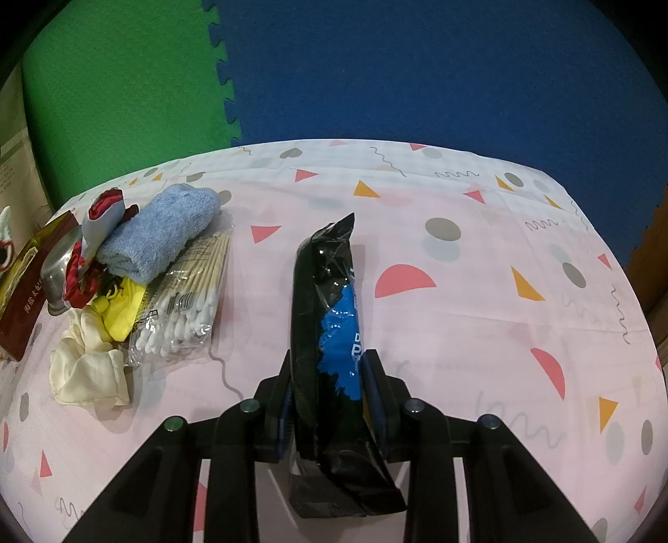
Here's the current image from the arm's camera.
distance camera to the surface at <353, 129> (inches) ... 12.8
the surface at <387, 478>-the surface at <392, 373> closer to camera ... surface at <387, 478>
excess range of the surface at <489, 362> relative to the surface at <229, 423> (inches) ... 1.9
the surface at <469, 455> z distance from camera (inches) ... 2.4
